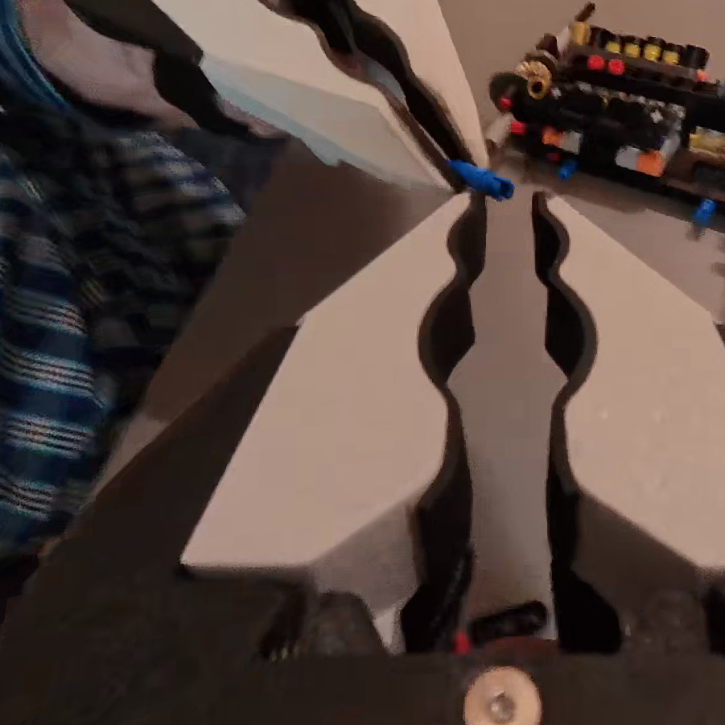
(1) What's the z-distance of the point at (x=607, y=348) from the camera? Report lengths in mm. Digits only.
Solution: 85
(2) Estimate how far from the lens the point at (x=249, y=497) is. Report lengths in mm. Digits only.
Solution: 77
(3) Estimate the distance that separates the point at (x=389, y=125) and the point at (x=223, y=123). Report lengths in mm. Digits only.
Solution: 88
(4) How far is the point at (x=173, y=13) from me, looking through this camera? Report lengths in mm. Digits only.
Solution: 155
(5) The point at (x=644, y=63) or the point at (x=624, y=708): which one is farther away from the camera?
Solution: point at (x=644, y=63)
